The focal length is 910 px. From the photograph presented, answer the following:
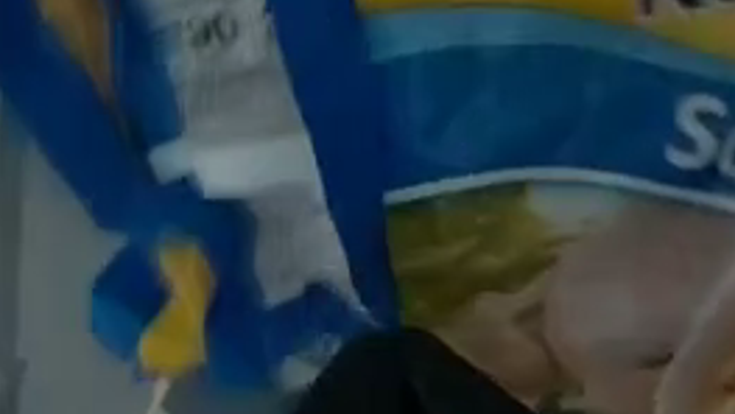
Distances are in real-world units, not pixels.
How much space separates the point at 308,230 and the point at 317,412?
0.072 meters

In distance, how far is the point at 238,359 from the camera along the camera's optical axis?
0.165 metres

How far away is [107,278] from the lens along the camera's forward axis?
0.550 ft

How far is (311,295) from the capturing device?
0.161 meters

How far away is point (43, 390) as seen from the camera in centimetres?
17.2

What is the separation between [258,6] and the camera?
0.436 feet

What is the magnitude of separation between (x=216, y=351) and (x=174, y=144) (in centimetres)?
4.1

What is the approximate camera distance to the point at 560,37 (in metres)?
0.121

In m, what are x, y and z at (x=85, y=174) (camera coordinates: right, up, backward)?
(-0.048, 0.005, -0.150)

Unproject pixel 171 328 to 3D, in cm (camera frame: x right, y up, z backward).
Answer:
(-3.6, -2.2, -16.4)

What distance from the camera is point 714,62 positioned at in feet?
0.413

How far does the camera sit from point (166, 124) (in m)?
0.142

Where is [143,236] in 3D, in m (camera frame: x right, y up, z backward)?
(-0.039, -0.005, -0.157)

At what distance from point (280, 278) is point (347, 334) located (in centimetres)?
1.6

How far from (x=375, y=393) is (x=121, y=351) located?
0.103m

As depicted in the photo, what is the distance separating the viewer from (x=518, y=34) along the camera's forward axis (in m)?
0.120
